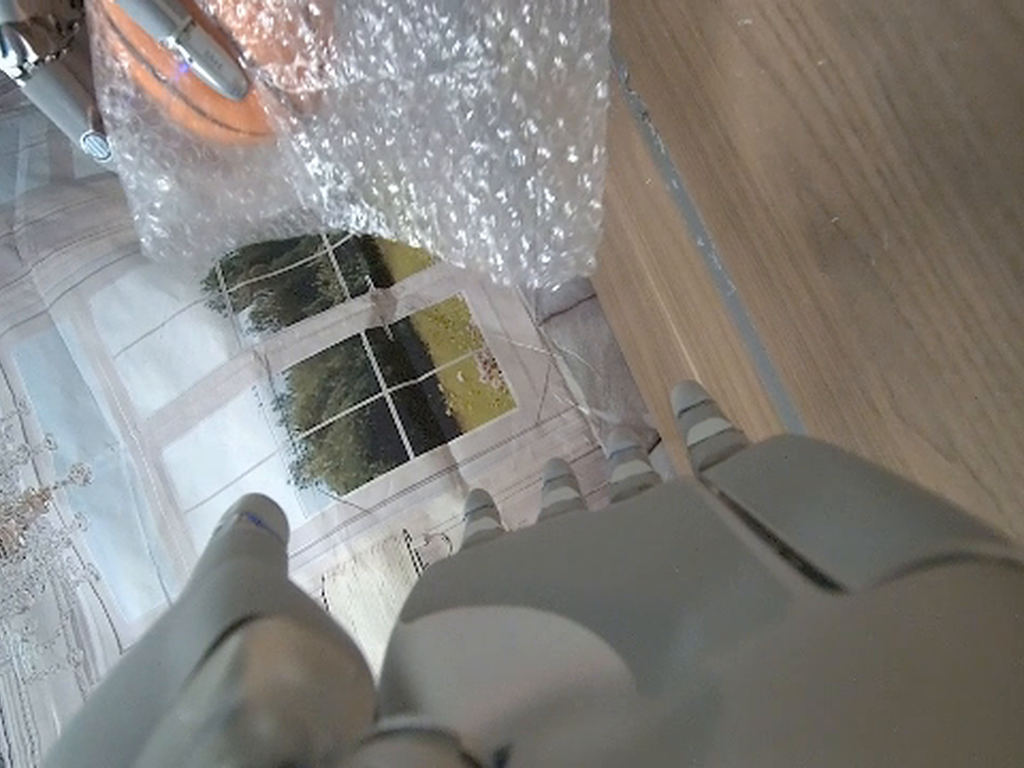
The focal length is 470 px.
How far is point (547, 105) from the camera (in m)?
0.208
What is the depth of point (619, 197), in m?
0.380
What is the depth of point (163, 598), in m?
0.550
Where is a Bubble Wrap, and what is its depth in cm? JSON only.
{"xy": [436, 97], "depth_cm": 21.6}
